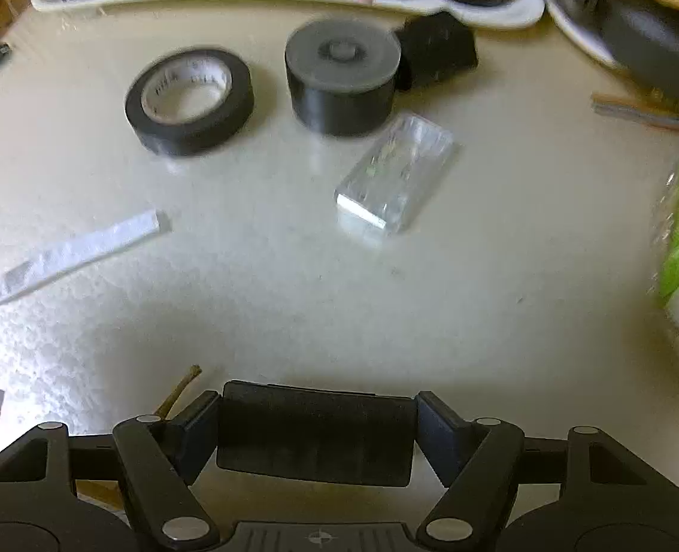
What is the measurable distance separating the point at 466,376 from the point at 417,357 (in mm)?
25

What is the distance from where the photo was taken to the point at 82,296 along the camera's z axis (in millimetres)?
199

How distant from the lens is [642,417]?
18.3 centimetres

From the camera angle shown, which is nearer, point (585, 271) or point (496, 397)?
point (496, 397)

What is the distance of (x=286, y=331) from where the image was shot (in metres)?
0.197

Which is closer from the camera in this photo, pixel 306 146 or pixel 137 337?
pixel 137 337

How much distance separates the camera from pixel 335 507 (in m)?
0.171

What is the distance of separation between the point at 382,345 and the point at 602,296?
0.396 ft

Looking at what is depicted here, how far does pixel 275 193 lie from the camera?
0.221m

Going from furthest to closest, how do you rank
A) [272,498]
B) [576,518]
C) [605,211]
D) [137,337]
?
1. [605,211]
2. [137,337]
3. [272,498]
4. [576,518]

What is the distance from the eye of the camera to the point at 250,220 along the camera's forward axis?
21.5 cm

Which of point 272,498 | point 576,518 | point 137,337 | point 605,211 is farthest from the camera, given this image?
point 605,211

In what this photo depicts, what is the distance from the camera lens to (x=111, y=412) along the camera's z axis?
0.180 meters

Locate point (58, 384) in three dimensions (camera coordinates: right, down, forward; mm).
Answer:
(-137, 52, 183)

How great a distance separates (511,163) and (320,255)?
0.119 m

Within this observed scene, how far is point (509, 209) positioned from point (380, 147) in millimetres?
74

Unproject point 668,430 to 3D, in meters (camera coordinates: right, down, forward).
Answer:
(0.175, 0.079, 0.179)

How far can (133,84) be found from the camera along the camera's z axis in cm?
22.5

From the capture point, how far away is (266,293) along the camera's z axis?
0.665 ft

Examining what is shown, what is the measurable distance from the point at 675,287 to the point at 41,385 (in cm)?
31.6

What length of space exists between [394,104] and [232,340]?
158 mm

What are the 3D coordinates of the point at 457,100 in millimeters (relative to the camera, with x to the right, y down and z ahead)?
(70, -104, 246)
